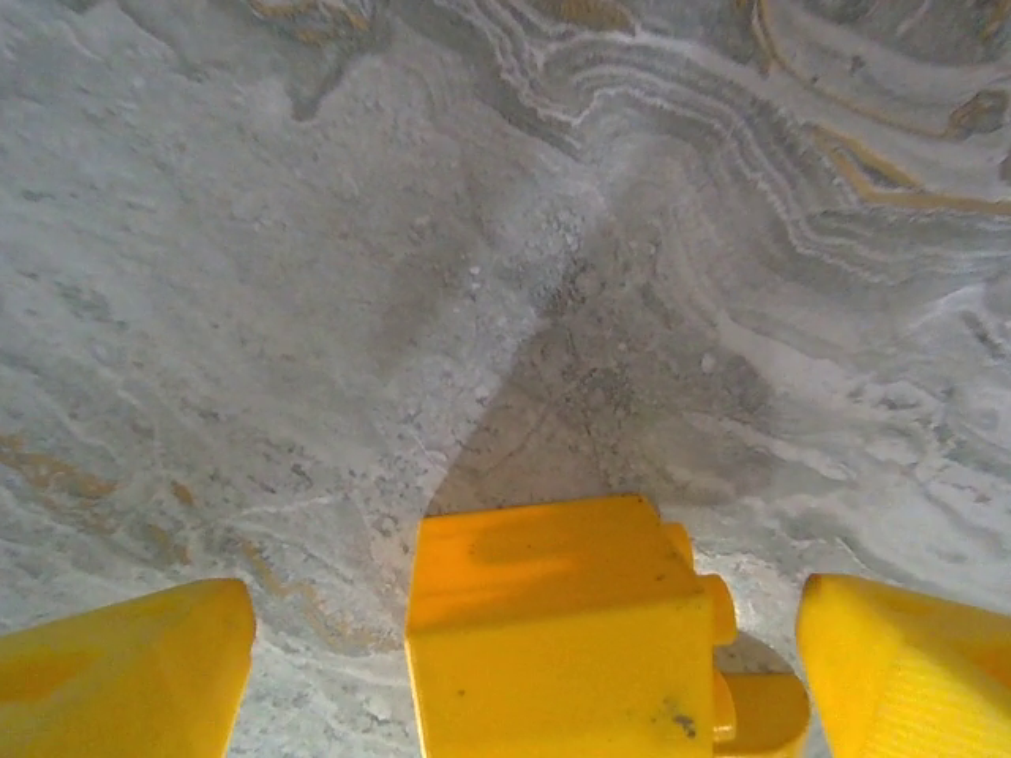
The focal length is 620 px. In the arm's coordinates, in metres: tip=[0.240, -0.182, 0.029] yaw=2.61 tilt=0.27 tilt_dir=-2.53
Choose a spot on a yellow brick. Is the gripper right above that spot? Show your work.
Yellow brick: pixel (553, 632)
Where the gripper would land: (521, 613)
Offset right in the image: about 0.002 m
Offset up in the image: about 0.007 m (measured in the arm's xy plane; from this camera angle, the point appears below the landing spot)
Image right, in the arm's axes = (cos(yaw), sin(yaw)) = (cos(2.61), sin(2.61)) = (-0.862, 0.507)
Image up, in the arm's axes = (-sin(yaw), cos(yaw)) = (-0.507, -0.862)
Move = offset right * image right + offset up * image up = 0.002 * (-0.862, 0.507) + 0.007 * (-0.507, -0.862) = (-0.005, -0.005) m
New position = tip + move = (0.240, -0.182) + (-0.005, -0.005) = (0.235, -0.187) m
Length of the move = sqrt((-0.005)^2 + (-0.005)^2) = 0.007 m
Lined up (within 0.02 m)? 0.007 < 0.02, so yes
